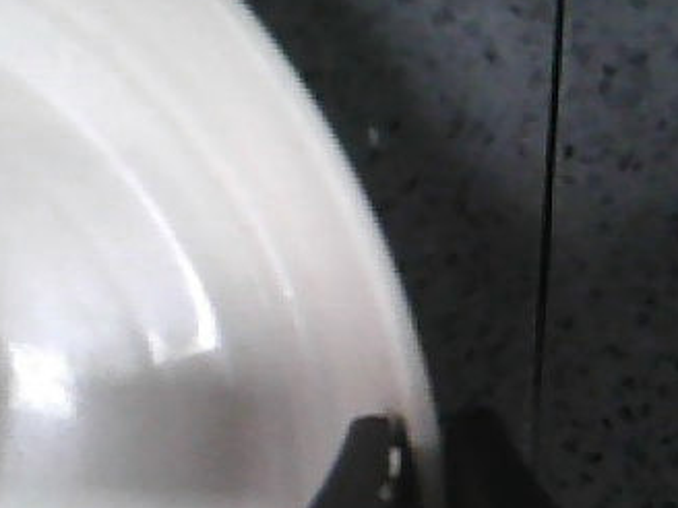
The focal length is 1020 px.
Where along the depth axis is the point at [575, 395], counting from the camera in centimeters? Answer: 13.8 centimetres.
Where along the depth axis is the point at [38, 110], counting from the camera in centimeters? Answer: 13.4 centimetres.
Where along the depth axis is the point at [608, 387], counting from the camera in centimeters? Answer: 13.8 centimetres.
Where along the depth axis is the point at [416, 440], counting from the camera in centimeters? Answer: 11.6 centimetres.
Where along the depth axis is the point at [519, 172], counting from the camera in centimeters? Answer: 13.5 centimetres.
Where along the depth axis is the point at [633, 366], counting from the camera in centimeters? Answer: 13.7 centimetres.
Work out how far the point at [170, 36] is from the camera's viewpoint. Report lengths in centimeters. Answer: 12.6 centimetres.
